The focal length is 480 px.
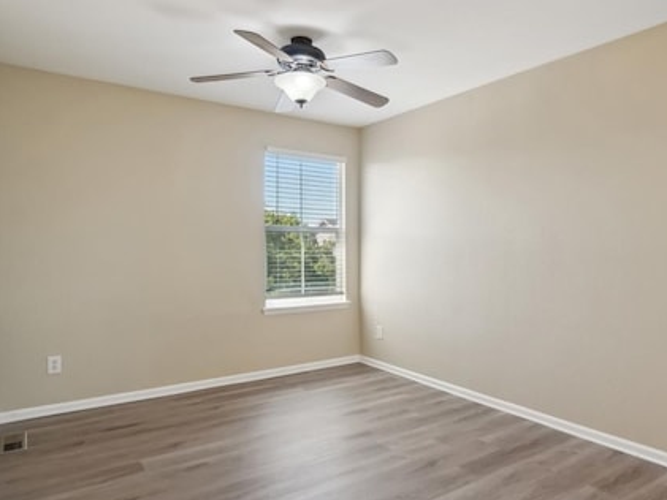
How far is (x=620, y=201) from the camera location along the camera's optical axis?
2892 mm

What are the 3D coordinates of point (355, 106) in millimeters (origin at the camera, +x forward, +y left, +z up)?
(4456, -216, 1308)

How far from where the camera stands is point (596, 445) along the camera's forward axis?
2.94 metres

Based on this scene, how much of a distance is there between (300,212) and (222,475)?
9.11 ft

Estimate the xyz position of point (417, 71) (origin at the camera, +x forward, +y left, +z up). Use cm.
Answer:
(359, -63, 132)

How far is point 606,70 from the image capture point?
2.97 m

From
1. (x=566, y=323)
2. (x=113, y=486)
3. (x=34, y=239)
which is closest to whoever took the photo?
(x=113, y=486)

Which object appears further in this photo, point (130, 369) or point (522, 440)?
point (130, 369)

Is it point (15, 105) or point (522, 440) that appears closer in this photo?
point (522, 440)

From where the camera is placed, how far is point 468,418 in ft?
11.5

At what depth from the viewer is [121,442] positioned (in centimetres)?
325

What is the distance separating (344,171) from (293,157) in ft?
1.98

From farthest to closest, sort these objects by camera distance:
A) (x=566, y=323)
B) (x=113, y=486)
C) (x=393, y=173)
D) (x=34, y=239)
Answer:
(x=393, y=173) > (x=34, y=239) > (x=566, y=323) > (x=113, y=486)

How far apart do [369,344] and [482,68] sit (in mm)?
2944

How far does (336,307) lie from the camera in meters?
5.11

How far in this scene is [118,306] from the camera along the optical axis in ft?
13.4

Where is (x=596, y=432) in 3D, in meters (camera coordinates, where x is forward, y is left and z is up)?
(3.00, -1.72, -1.19)

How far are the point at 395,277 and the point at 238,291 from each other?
1.51 meters

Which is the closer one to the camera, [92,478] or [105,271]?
[92,478]

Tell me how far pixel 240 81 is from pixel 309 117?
45.2 inches

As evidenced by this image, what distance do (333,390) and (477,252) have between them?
1726 mm

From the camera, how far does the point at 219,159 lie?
4.50 metres

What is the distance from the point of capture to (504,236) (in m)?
3.66
